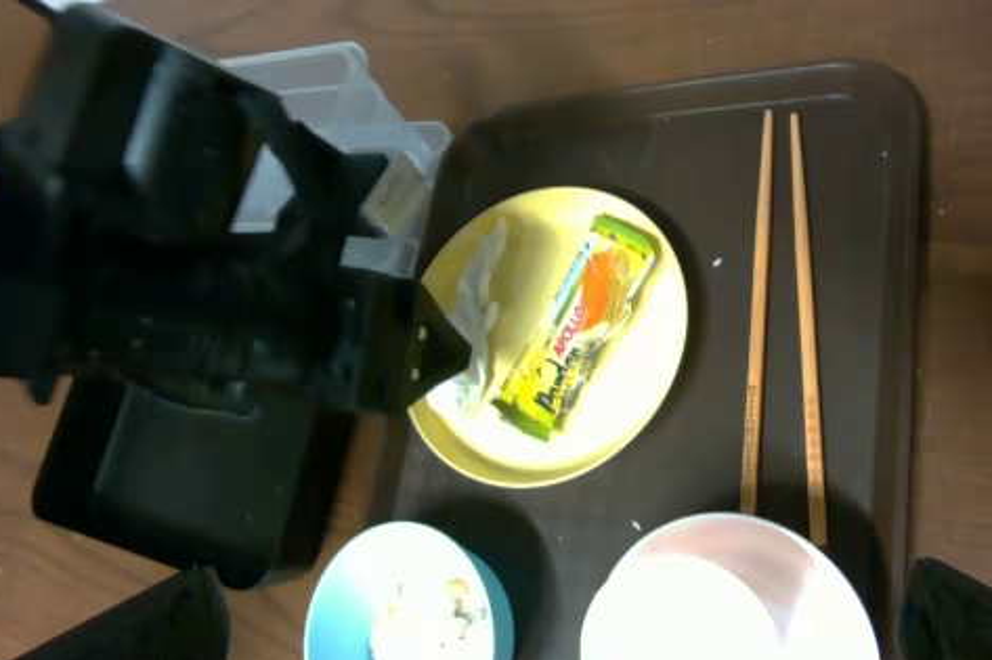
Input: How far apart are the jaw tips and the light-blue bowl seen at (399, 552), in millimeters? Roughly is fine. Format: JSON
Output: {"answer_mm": 313}
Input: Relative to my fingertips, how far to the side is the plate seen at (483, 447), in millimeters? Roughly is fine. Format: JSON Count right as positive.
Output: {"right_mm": -42}
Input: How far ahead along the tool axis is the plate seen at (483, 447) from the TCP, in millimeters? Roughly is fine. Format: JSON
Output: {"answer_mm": 284}
